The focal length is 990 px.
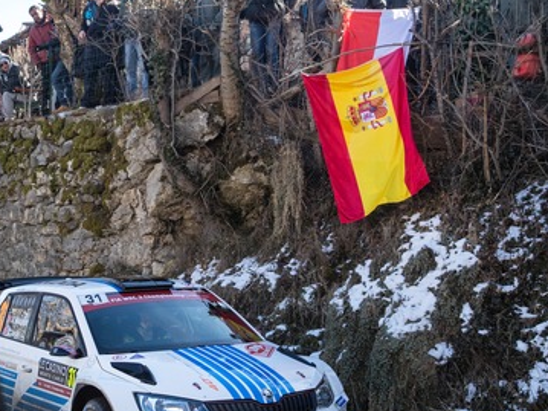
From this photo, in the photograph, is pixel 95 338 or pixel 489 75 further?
pixel 489 75

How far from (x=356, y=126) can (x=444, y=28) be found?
156 cm

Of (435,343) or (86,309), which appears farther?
(435,343)

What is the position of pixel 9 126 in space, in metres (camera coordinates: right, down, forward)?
(-4.89, -1.47, 18.17)

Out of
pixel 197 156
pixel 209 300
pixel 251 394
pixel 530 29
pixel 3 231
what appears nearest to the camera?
pixel 251 394

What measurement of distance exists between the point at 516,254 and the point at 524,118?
1.72 metres

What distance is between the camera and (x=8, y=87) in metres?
19.1

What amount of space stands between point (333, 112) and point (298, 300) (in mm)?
2365

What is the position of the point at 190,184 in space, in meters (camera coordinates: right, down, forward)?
(-1.23, -0.31, 14.44)

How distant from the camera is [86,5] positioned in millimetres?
16377

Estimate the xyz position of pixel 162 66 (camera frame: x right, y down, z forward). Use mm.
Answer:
(-1648, -2054, 14570)

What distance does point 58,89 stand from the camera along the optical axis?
1739 cm

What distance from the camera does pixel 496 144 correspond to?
11.1m

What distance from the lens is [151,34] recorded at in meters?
15.0

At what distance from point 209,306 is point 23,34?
825 inches

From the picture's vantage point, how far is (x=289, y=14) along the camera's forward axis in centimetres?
1350

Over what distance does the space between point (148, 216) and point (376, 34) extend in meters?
4.59

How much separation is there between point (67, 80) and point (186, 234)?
169 inches

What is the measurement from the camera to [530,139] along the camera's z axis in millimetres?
11177

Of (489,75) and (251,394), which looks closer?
(251,394)

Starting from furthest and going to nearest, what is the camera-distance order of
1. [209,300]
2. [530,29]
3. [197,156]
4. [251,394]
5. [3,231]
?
[3,231]
[197,156]
[530,29]
[209,300]
[251,394]

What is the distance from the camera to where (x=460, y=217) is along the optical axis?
11.1 meters

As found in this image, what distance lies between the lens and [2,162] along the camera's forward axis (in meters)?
18.1
